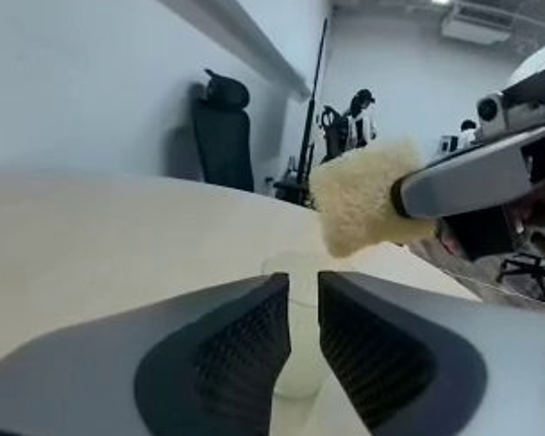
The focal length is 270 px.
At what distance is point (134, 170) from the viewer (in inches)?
39.18

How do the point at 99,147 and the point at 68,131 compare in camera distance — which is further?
the point at 99,147

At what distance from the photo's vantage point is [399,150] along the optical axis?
140 mm

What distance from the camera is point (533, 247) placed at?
14.1cm

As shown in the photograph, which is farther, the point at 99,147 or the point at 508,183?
the point at 99,147

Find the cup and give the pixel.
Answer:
[295, 336]

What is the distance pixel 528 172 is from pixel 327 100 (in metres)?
4.07

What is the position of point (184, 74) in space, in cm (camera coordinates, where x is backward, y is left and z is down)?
(-105.9, 40.5, -61.1)

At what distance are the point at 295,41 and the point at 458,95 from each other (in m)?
2.91

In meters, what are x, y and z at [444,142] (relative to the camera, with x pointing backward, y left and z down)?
(-3.295, -2.454, -0.978)

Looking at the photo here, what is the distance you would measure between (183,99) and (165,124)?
0.507 feet

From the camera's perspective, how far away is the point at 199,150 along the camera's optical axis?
1068 millimetres

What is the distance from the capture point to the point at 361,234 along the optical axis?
0.15m

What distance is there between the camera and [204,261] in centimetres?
40.5

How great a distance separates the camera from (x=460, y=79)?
310.5cm

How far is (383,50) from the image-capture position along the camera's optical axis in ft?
10.88

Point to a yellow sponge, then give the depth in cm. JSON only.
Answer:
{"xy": [363, 199], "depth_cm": 14.5}

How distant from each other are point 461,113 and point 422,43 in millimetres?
1261
